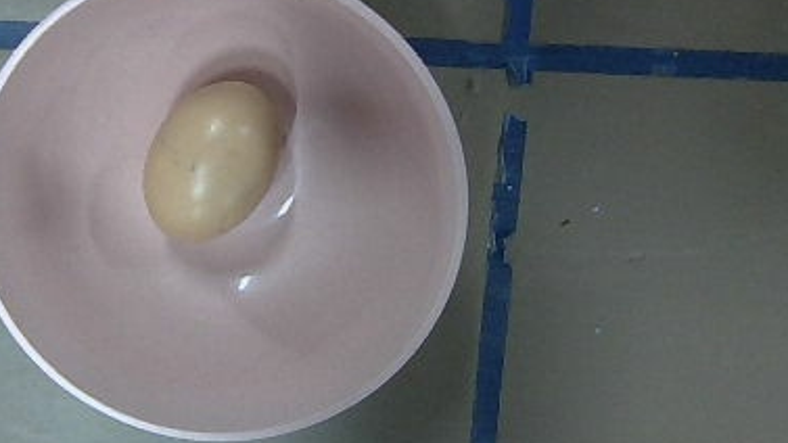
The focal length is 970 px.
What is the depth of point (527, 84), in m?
0.35
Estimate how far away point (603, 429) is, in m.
0.38
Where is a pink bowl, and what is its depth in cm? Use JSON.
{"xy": [245, 335], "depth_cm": 33.4}
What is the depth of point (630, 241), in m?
0.36
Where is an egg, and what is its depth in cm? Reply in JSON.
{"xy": [212, 157], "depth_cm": 31.8}
